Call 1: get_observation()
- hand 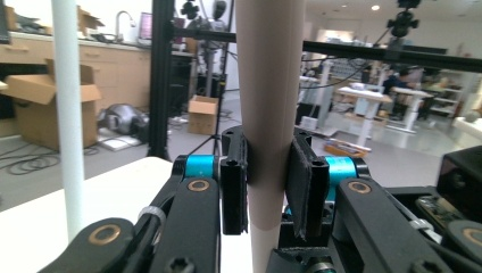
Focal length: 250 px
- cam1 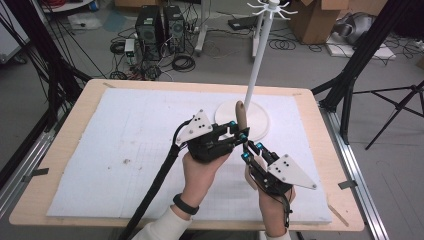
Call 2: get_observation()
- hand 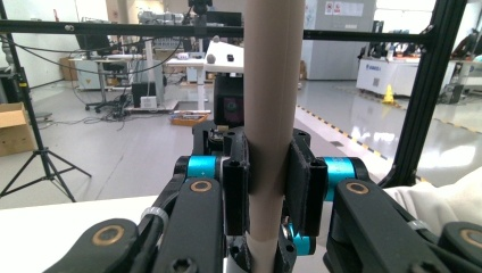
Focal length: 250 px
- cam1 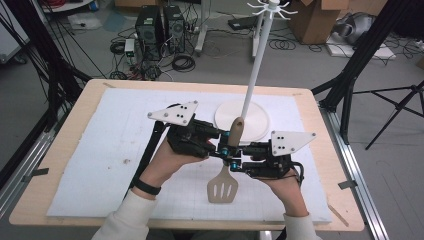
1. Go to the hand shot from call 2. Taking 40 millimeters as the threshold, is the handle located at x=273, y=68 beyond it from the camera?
Yes
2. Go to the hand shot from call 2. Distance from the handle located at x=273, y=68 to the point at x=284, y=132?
22 millimeters
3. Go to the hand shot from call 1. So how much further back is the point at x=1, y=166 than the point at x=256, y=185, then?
1526 millimeters
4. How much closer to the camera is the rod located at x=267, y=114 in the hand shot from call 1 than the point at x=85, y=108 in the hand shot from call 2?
3251 millimeters
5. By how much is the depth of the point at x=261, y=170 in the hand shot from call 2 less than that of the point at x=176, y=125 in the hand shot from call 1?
2810 millimeters
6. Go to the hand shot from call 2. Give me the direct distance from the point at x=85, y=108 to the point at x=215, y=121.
3806 millimeters
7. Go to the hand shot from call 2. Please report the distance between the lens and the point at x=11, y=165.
1894 millimeters
